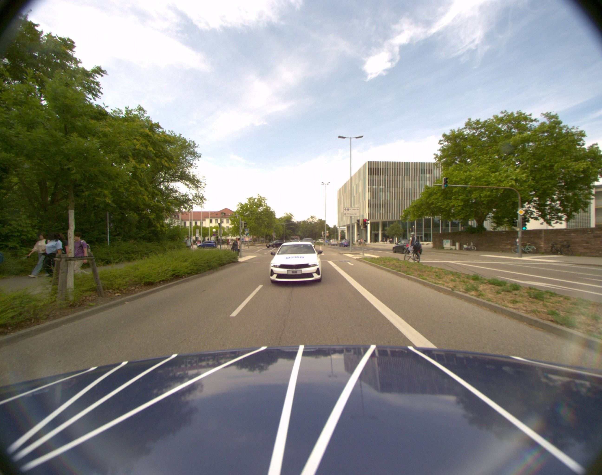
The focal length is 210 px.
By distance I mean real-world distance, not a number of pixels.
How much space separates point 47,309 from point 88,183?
8.57 ft

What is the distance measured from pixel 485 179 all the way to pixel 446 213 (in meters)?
5.96

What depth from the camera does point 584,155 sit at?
1896 centimetres

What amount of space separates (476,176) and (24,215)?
104ft

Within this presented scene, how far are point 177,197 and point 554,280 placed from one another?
33.2 m

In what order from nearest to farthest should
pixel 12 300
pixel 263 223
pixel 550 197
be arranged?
pixel 12 300 < pixel 550 197 < pixel 263 223

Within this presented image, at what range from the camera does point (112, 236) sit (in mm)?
13385

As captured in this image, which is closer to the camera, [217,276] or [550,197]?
[217,276]

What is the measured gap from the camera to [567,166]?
60.3 feet

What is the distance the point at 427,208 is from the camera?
92.8 ft

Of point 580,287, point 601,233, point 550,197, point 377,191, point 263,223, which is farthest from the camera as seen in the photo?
point 377,191

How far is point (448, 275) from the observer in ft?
26.5

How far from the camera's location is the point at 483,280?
25.8 ft

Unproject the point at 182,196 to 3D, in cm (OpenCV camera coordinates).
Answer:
(-1580, -567, 2791)

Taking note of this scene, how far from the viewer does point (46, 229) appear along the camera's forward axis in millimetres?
10506

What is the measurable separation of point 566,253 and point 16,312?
29.8 meters

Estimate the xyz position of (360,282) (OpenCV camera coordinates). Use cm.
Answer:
(216, 156, 781)

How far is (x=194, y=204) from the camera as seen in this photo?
94.5ft

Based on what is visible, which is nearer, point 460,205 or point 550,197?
point 460,205

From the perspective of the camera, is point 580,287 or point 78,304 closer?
point 78,304

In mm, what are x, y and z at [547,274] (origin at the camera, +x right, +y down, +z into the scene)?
(11265, 1583, 9727)

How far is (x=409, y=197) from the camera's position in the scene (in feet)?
237

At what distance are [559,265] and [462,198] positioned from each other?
9.49 meters
